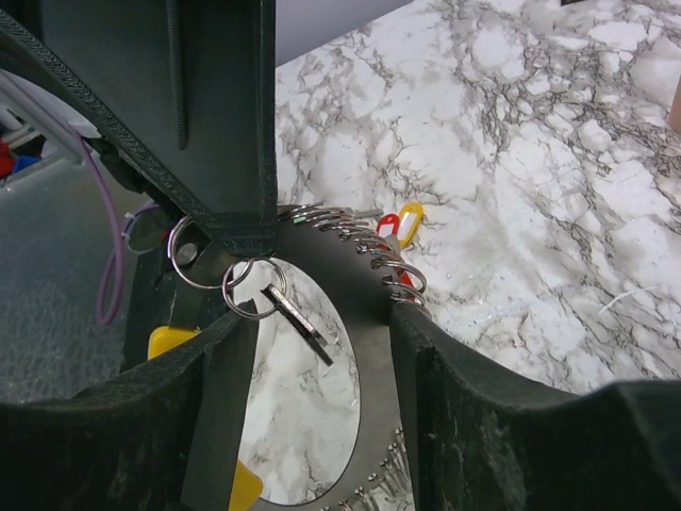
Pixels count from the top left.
Distance from point (86, 22) to point (424, 94)? (in mm) Just the number. 436
Is point (424, 94) nearer than 1000 mm to the camera or not? Yes or no? yes
How far is point (600, 73) beyond point (113, 102) as seen from the camera? (in mm) Just the number. 301
